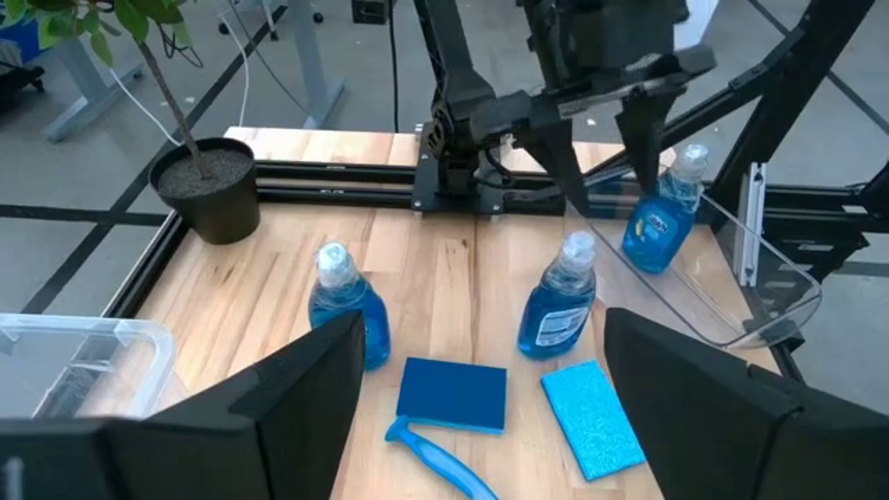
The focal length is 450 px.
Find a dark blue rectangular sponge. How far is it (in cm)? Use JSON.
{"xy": [452, 396], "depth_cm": 44.2}
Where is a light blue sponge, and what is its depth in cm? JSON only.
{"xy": [581, 395], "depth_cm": 44.3}
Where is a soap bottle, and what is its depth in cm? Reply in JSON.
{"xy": [661, 220], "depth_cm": 51.5}
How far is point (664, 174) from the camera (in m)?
0.501
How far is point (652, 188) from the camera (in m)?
0.351
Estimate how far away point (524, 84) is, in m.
2.641
